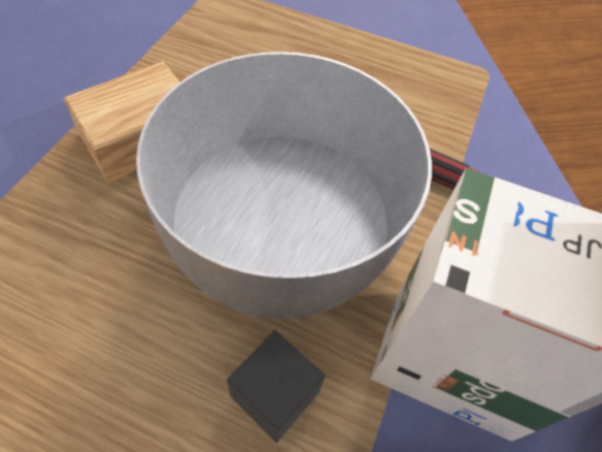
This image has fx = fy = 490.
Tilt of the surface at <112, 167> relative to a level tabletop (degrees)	90°
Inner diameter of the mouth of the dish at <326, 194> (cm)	14 cm
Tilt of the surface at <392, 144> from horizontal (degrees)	86°
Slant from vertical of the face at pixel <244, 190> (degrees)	90°
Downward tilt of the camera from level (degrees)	57°
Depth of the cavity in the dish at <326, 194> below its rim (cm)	6 cm
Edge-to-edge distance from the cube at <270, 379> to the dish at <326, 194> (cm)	1 cm
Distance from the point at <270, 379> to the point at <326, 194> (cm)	13 cm
